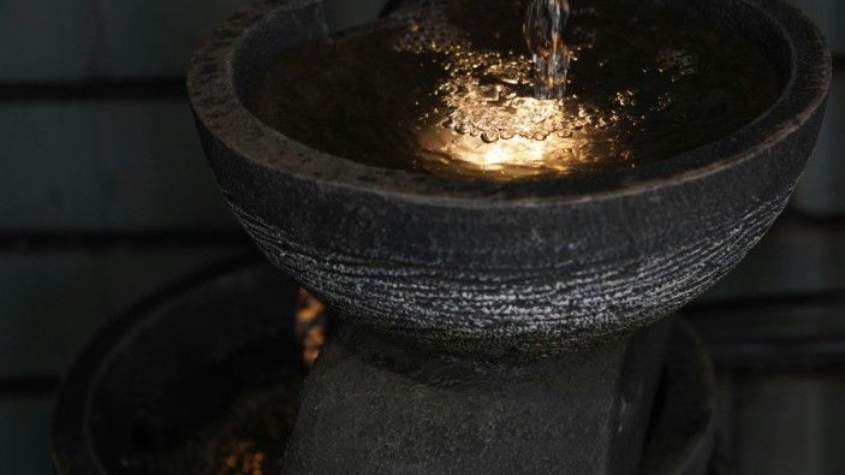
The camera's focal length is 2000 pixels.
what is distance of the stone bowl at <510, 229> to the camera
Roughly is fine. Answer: 83 centimetres
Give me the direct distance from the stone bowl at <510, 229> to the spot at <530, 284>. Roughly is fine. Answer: 3 centimetres
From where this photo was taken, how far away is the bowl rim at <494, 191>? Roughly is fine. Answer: 84 centimetres
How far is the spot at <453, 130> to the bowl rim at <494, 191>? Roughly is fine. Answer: 14 centimetres
